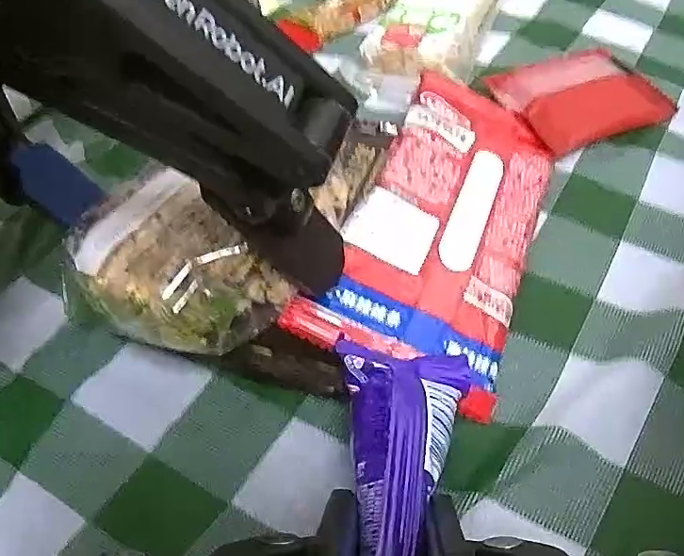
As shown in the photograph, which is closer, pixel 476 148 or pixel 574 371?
pixel 574 371

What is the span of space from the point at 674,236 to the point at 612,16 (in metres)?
0.17

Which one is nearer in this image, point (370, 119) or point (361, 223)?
point (361, 223)

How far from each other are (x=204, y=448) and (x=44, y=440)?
5.1cm

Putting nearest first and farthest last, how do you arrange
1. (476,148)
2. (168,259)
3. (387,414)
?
(387,414)
(168,259)
(476,148)

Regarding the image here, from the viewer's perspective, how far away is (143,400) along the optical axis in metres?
0.20

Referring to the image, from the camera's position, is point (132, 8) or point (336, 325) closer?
point (132, 8)

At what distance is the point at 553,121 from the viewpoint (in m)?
0.27

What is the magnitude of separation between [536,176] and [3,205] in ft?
0.66

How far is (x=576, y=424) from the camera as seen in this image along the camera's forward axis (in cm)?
18.7

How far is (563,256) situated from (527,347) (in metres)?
0.04

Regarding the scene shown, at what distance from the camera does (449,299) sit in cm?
20.3

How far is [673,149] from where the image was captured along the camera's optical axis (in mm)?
273

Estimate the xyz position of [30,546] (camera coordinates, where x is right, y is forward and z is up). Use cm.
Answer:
(-8.7, 17.0, -7.1)

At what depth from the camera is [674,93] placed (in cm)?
29.9

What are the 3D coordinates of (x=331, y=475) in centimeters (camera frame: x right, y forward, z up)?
(-0.3, 18.2, -5.2)

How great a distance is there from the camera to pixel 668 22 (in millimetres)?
346

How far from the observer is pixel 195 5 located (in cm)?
10.4

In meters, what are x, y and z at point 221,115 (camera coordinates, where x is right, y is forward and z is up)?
(-0.020, 0.116, 0.028)

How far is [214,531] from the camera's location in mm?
172

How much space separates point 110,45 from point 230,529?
123 mm

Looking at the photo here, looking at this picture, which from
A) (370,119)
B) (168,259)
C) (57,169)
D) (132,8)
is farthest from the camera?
(370,119)
